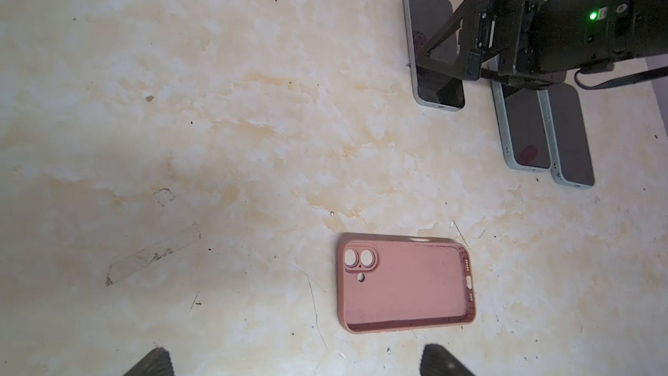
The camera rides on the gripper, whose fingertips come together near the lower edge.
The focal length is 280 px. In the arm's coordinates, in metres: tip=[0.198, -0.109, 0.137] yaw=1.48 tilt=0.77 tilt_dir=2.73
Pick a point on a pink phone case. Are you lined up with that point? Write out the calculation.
Pink phone case: pixel (412, 290)
Spot straight below the gripper: (242, 323)
Error right in the image ≈ 0.162 m
Error up in the image ≈ 0.022 m
Image right, in the arm's axes = (cos(yaw), sin(yaw)) = (cos(1.48), sin(1.48)) = (0.091, 0.996)
Image up, in the arm's axes = (-sin(yaw), cos(yaw)) = (-0.996, 0.091)
Move = error right · image right + error up · image up = 0.162 · (0.091, 0.996) + 0.022 · (-0.996, 0.091) = (-0.007, 0.163) m
Target = tip + move = (0.198, -0.109) + (-0.007, 0.163) = (0.191, 0.054) m
Length of the move = √((-0.007)² + 0.163²) = 0.163 m
Lined up (within 0.02 m)? 0.163 ≥ 0.02, so no
